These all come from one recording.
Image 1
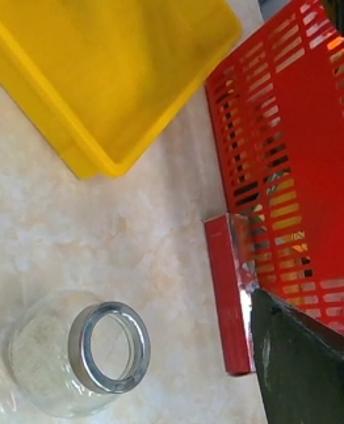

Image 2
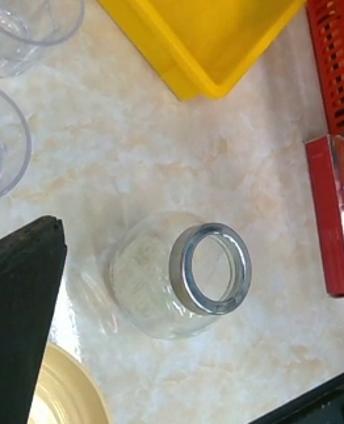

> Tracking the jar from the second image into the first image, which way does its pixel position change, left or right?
Left
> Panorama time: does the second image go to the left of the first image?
Yes
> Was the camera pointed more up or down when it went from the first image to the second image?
Down
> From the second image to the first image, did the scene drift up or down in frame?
Down
